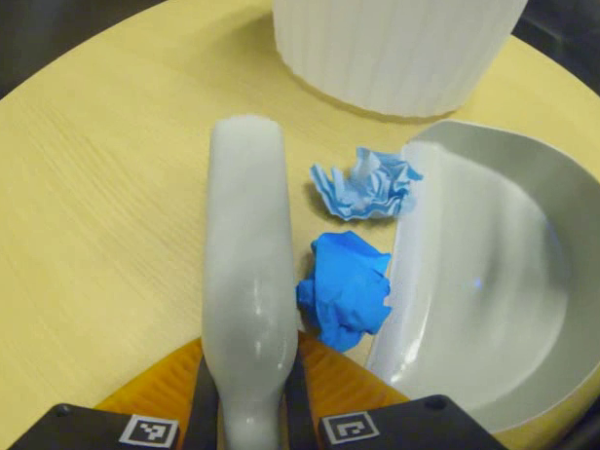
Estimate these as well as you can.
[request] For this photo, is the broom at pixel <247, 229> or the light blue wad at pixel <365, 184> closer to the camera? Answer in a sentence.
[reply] The broom at pixel <247, 229> and the light blue wad at pixel <365, 184> differ in depth, and the closer of them is the broom.
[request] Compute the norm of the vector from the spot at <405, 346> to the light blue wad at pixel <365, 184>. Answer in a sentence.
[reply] The actual distance between the spot at <405, 346> and the light blue wad at pixel <365, 184> is close to 10.5 centimeters.
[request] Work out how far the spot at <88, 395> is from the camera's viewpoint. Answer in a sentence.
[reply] The spot at <88, 395> lies at roughly 11.9 centimeters from the camera.
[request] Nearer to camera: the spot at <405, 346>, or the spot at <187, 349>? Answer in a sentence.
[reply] Between the spot at <405, 346> and the spot at <187, 349>, the lens is nearest to the spot at <187, 349>.
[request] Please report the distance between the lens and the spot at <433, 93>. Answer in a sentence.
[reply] The camera sees the spot at <433, 93> at a depth of 18.4 centimeters.
